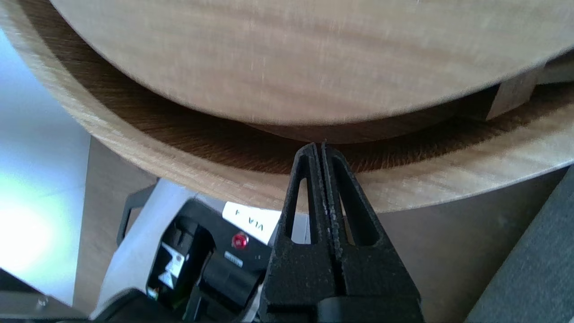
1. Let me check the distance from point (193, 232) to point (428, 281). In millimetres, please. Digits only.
560
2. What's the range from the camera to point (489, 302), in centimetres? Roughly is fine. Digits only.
52
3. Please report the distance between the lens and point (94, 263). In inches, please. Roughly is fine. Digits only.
43
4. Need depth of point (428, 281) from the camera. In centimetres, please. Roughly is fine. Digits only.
69
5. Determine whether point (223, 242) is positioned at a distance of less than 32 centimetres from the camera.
No.
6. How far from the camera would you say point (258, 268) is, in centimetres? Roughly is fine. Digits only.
58
